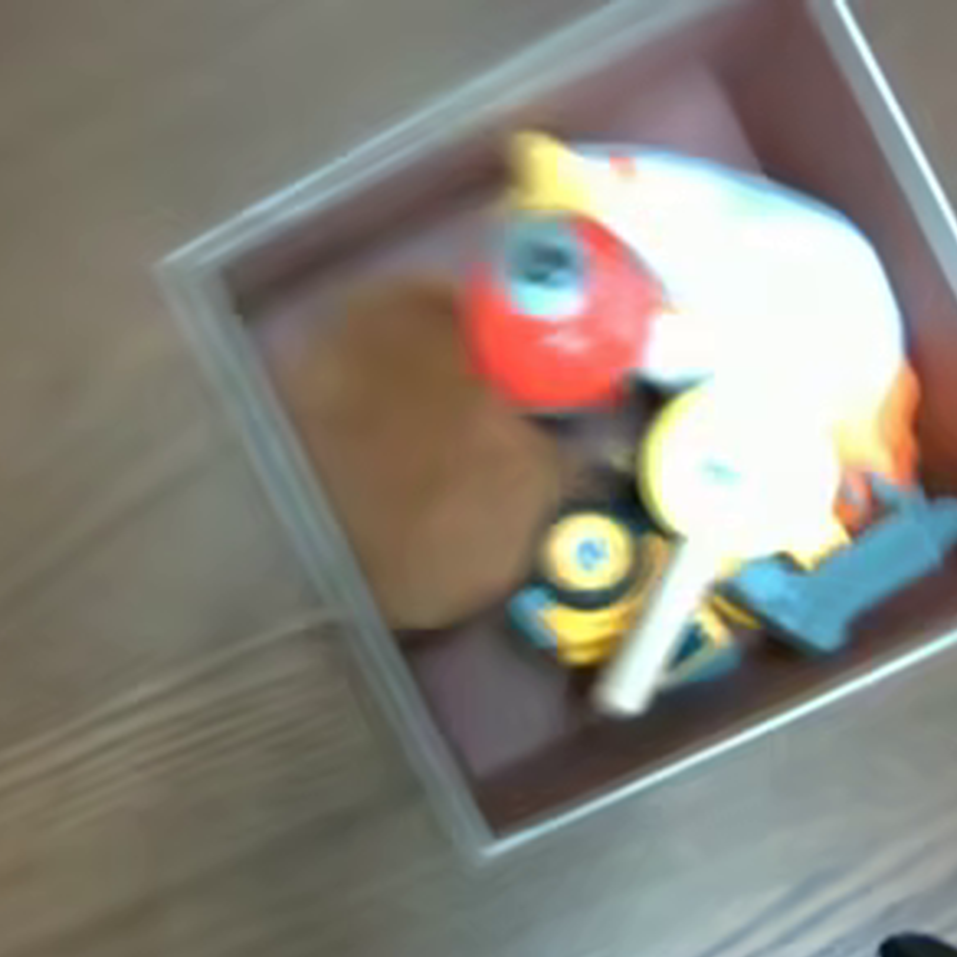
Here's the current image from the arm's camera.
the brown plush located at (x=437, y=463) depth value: 12.0 in
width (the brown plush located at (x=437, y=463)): 2.2 in
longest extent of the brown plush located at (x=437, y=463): 3.9 in
